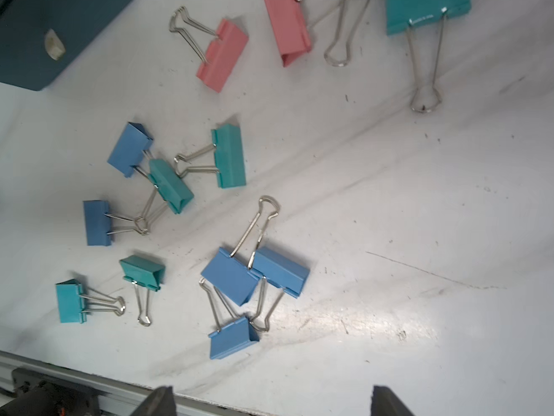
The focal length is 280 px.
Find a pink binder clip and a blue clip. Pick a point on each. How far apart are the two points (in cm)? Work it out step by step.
Pink binder clip: at (225, 49), depth: about 24.3 cm
Blue clip: at (135, 141), depth: about 29.4 cm
Difference across the image: about 11.6 cm
Depth difference = 29.4 - 24.3 = 5.1 cm
Distance = sqrt(difference across the image^2 + depth difference^2) = sqrt(11.6^2 + 5.1^2) = 12.7 cm
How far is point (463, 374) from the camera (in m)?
0.221
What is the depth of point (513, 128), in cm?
18.7
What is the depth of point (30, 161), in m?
0.381
